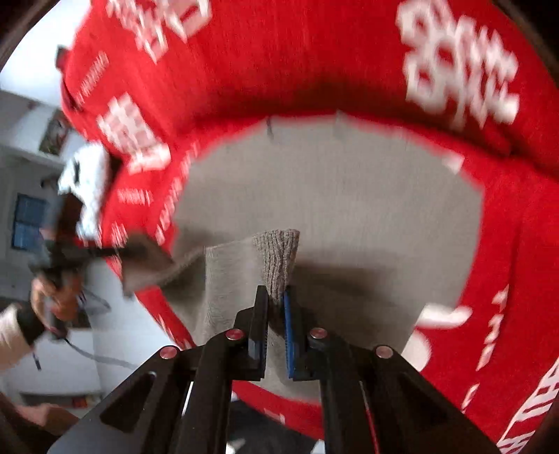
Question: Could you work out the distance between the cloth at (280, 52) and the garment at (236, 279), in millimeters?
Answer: Around 336 millimeters.

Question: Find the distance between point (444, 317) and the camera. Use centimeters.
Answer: Around 18.2 centimeters.

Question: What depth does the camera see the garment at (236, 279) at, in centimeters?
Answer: Around 18.0 centimeters.

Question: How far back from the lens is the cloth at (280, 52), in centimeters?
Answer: Around 24.7 centimeters.

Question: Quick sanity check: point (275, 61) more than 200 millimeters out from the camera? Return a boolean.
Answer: True

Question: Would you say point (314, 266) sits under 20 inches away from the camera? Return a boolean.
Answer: True

